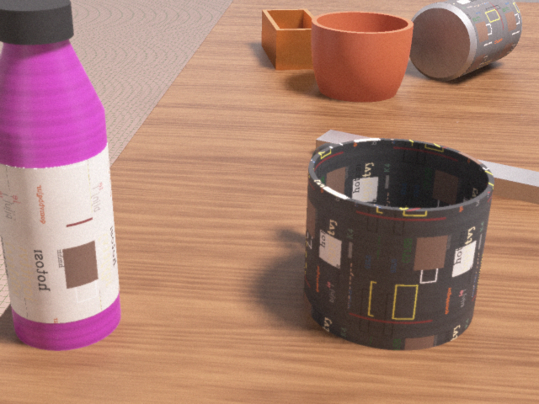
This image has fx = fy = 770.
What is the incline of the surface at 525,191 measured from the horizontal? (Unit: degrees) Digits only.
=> 90
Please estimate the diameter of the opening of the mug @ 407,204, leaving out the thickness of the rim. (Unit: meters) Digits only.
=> 0.080
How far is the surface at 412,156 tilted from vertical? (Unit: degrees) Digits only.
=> 0
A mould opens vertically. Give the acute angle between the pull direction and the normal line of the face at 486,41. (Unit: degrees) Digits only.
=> 85
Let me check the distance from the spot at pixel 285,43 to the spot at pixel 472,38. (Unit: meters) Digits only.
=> 0.179
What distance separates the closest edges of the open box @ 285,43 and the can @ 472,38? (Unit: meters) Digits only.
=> 0.078
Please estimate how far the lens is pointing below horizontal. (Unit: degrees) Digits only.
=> 26
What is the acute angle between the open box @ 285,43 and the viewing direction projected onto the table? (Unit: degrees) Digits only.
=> 9
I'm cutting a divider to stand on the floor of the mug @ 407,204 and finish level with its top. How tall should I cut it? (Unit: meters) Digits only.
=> 0.068
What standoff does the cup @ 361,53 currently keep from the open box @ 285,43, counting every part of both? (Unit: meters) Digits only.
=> 0.031
